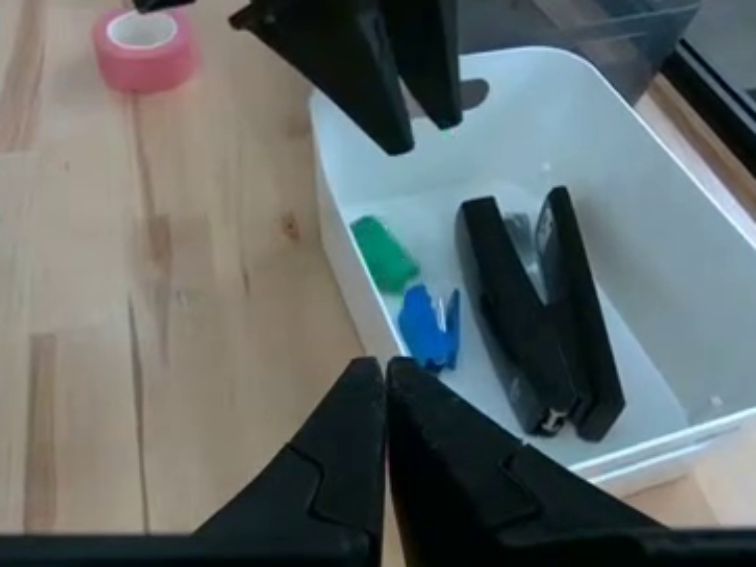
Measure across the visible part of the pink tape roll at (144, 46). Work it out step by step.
Physical span ~ 5.9 cm
Edge pixels: (96, 51), (196, 51)
Apparent span = 196 - 96 = 100 px
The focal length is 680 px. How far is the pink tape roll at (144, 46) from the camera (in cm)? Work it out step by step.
Distance from the camera = focal length * physical span / apparent span = 680 * 5.9 / 100 = 40.1 cm
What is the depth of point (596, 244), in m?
0.33
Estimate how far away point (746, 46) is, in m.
2.15
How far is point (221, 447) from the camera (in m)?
0.28
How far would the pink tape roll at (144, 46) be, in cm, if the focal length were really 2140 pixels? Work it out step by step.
Distance from the camera = focal length * physical span / apparent span = 2140 * 5.9 / 100 = 126.3 cm
